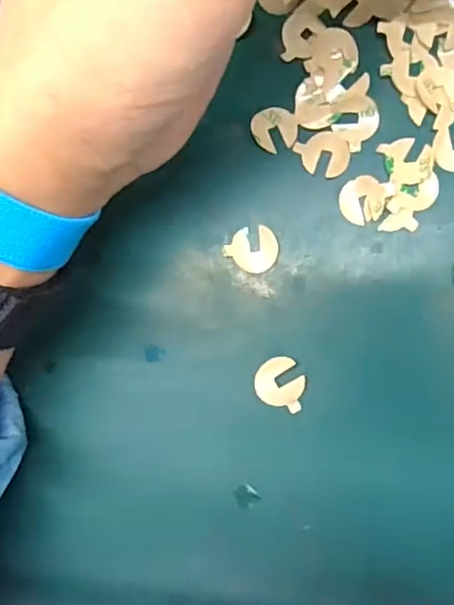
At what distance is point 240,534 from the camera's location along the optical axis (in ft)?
0.737

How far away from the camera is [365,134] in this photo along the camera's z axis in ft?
0.727

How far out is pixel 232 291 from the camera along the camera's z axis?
23.0 centimetres

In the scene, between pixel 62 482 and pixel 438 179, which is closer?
pixel 438 179

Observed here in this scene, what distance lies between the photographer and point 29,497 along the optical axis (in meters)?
0.243

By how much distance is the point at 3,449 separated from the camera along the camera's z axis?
0.697 feet

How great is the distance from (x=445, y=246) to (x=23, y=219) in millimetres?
141

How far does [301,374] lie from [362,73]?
113mm

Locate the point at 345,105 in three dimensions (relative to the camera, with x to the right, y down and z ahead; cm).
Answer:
(4.4, -7.3, 22.2)

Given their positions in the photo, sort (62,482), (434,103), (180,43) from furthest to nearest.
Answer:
(62,482) → (434,103) → (180,43)

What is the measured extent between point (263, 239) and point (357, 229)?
0.113 ft

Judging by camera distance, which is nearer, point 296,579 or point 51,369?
point 296,579

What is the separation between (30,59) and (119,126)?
0.025m

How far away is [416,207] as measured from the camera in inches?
8.54

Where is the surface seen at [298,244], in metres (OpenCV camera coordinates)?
(0.027, -0.022, 0.226)

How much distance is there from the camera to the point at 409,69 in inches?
8.64

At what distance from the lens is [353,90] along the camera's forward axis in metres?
0.223

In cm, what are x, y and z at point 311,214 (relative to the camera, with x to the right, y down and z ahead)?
(3.1, -3.3, 22.5)

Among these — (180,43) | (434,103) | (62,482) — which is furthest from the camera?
(62,482)

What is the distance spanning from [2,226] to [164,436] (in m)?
0.106

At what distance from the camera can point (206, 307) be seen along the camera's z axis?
0.232m

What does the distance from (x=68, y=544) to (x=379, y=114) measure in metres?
0.195
